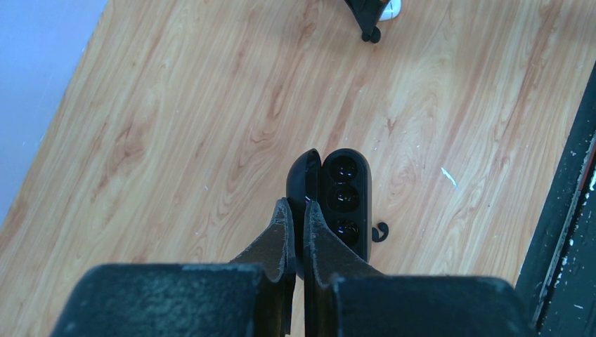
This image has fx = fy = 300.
When you look at this photo, can you tell me which of the two, the surface at 314,196 or the surface at 302,84, is positioned farther away from the camera that took it? Return JSON.

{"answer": "surface at 302,84"}

Is the separation between the surface at 267,192 and the camera under 220 mm? Return JSON.

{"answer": false}

Can you tell if the surface at 181,207 is more than 900 mm away from the camera? Return JSON.

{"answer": false}

What is the direct line distance between the surface at 267,192 and the surface at 518,113, in mm? Return JSON.

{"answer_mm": 338}

Depth to the surface at 518,113, please. Answer in mm. Return JSON.

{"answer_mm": 379}

How much distance separates the camera from the surface at 322,82, in mm? Return JSON.

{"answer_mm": 424}

